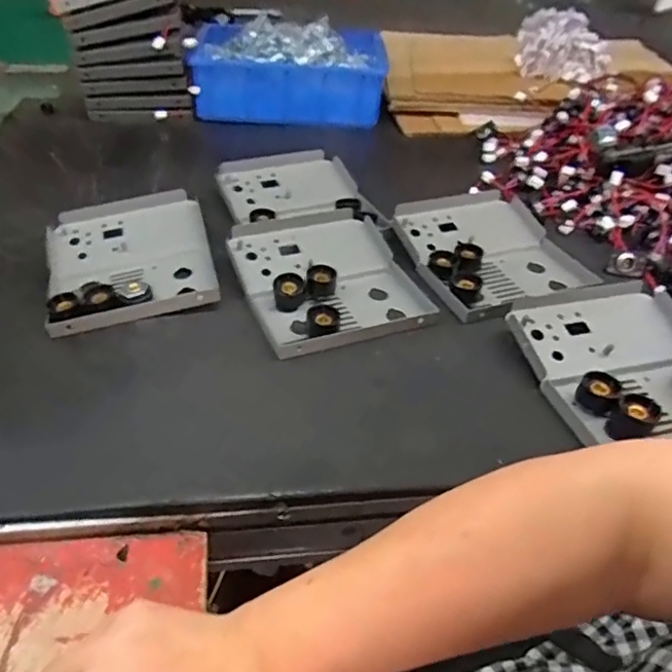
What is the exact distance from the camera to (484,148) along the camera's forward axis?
872 mm

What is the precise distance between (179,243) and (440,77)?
74.1 cm

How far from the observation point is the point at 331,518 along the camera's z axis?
0.41m

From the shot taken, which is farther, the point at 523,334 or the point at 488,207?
the point at 488,207

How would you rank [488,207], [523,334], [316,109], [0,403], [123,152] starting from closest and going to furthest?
[0,403] → [523,334] → [488,207] → [123,152] → [316,109]

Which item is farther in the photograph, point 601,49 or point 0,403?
point 601,49

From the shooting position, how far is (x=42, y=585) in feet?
1.12

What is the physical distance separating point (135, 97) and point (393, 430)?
73.4 cm

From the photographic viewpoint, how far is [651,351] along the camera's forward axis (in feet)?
1.72

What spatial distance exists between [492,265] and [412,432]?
0.26 m

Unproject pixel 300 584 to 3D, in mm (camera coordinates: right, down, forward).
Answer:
(-17, 120, 271)

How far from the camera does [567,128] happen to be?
84.3 cm

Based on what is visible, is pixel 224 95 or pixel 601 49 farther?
pixel 601 49

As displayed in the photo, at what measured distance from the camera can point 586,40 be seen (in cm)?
100.0

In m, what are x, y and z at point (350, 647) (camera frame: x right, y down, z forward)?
(0.007, 0.140, 0.251)

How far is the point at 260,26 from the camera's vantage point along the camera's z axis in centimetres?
95.7

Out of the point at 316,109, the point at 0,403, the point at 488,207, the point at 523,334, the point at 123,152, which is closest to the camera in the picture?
the point at 0,403

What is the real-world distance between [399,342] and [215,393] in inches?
6.55

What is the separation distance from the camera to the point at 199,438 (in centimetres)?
44.7

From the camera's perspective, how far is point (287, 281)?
1.795 ft

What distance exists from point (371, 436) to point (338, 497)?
6.4cm

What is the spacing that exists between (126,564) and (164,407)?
0.14 meters

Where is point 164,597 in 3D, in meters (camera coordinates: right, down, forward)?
(-0.108, 0.165, 0.348)
